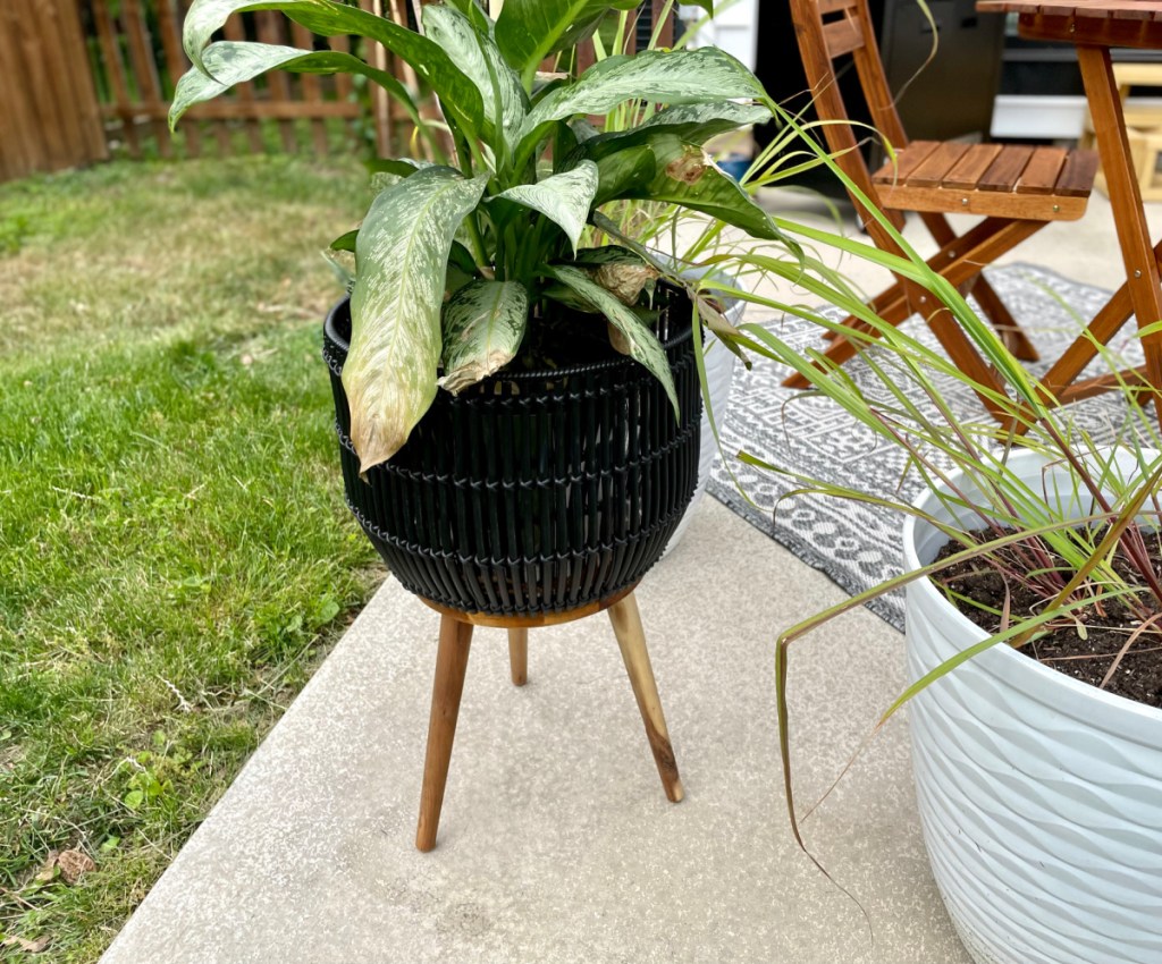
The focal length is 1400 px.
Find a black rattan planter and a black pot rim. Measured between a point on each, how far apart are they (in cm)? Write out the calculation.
Black rattan planter: pixel (532, 480), depth ≈ 111.2 cm
Black pot rim: pixel (504, 377), depth ≈ 108.6 cm
Difference across the image ≈ 8.3 cm
Depth difference = 111.2 - 108.6 = 2.6 cm
Total distance = √(difference across the image² + depth difference²) = √(8.3² + 2.6²) = 8.7 cm
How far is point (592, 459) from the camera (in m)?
1.12
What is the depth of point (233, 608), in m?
1.63
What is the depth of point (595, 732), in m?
1.48
